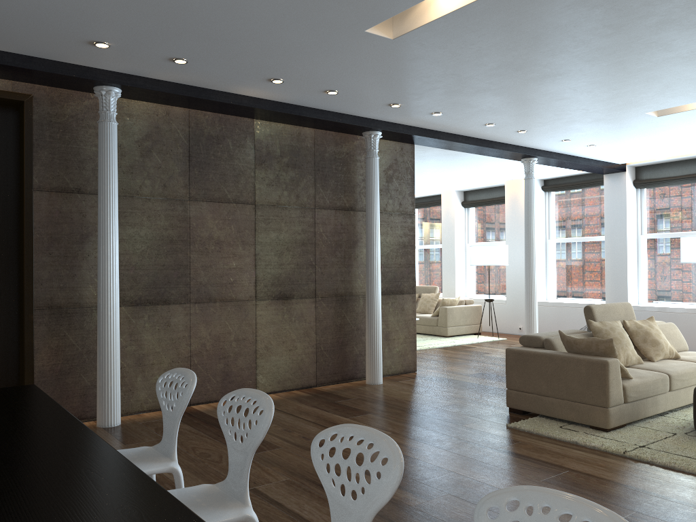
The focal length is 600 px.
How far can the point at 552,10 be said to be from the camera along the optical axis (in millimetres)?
3928

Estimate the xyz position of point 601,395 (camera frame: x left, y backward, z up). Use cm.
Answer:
(-200, -476, -106)

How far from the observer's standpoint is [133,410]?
5.53m

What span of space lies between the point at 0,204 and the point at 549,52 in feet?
15.4

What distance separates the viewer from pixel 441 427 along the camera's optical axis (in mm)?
5013

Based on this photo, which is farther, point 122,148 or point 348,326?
point 348,326

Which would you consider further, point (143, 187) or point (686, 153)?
point (686, 153)

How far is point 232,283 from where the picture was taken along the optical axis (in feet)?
20.2

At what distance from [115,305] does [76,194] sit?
1.05 meters

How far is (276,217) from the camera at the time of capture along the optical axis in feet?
21.2

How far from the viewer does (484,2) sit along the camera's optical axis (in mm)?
3799

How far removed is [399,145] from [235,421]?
223 inches

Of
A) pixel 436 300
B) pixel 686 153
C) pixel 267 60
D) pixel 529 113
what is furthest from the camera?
pixel 436 300

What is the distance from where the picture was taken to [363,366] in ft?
23.5

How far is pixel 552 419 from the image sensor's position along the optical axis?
516 cm

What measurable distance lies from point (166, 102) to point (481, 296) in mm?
8833

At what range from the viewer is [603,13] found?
3990 mm

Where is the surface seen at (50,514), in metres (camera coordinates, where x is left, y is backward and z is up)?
(0.73, -1.47, -0.62)

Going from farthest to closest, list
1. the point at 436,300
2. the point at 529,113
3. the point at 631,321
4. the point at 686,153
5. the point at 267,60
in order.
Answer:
the point at 436,300
the point at 686,153
the point at 529,113
the point at 631,321
the point at 267,60

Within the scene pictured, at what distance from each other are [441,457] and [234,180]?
3.47 metres

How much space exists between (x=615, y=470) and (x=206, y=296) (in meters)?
3.89

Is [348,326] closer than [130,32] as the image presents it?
No

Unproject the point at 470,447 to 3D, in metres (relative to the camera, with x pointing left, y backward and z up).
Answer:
(-0.90, -4.44, -1.37)
